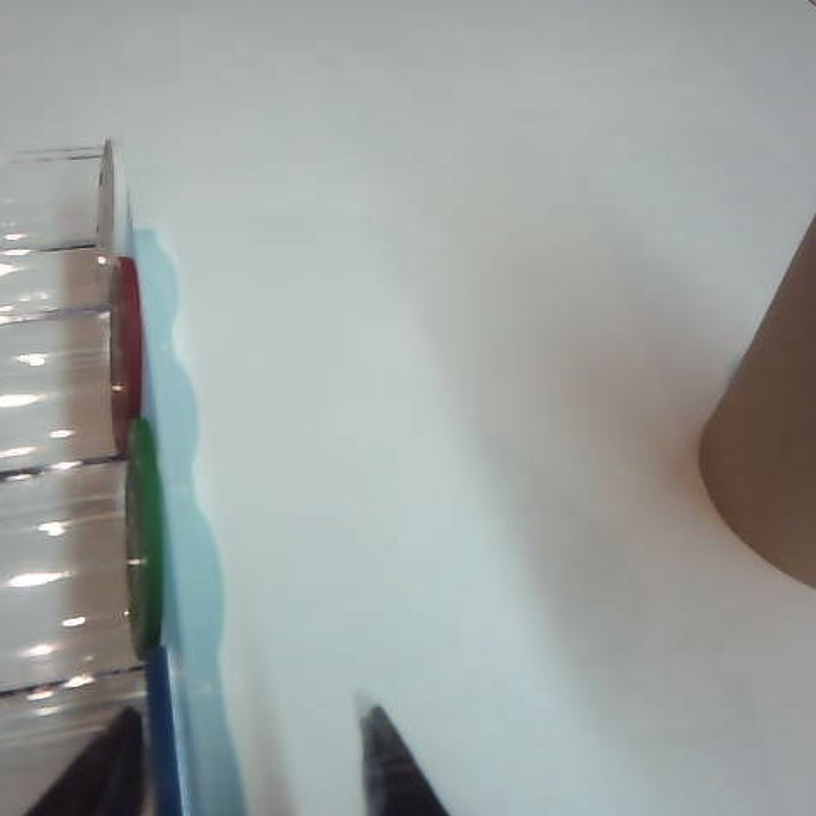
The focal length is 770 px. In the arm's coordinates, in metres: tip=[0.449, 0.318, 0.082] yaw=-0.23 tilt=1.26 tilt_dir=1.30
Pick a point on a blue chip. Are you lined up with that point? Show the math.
Blue chip: at (160, 731)
Where the gripper would land, going straight down: (241, 786)
Gap right in the image ≈ -0.011 m
Gap up in the image ≈ -0.003 m
Image right, in the arm's axes = (cos(yaw), sin(yaw)) = (cos(-0.23), sin(-0.23)) = (0.974, -0.228)
Image up, in the arm's axes = (-sin(yaw), cos(yaw)) = (0.228, 0.974)
Move = gap right * image right + gap up * image up = -0.011 * (0.974, -0.228) + (-0.003) * (0.228, 0.974) = (-0.011, 0.000) m
Target = tip + move = (0.449, 0.318) + (-0.011, 0.000) = (0.438, 0.318) m
Length of the move = sqrt((-0.011)^2 + 0.000^2) = 0.011 m
Lined up (within 0.02 m)? 0.011 < 0.02, so yes
